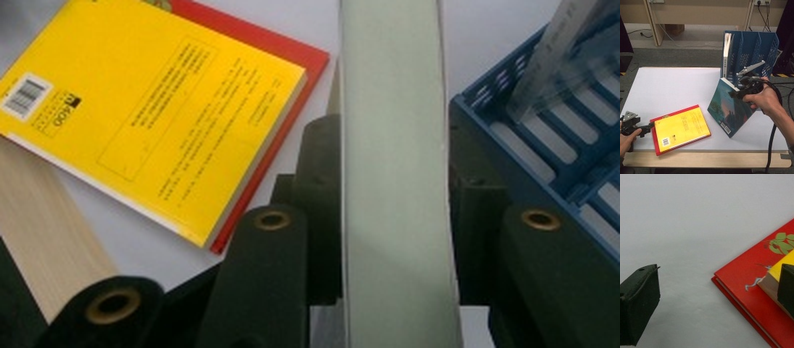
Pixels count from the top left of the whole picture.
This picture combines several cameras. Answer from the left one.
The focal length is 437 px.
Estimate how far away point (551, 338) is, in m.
0.053
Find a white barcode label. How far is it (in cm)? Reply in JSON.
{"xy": [26, 95], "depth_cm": 33.6}
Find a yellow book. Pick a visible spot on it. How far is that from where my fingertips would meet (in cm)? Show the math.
Where the fingertips would meet: pixel (374, 145), depth ~ 11.2 cm
Yellow book: pixel (140, 107), depth ~ 32.7 cm
Forward = object depth - fingertip depth = 32.7 - 11.2 = 21.5 cm
Right of the fingertips ~ -15.8 cm
Down from the fingertips ~ -1.6 cm
Straight-line distance = sqrt(forward**2 + right**2 + down**2) = sqrt(21.5**2 + (-15.8)**2 + (-1.6)**2) = 26.7 cm
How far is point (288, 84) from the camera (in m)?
0.325
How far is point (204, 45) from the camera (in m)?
0.343
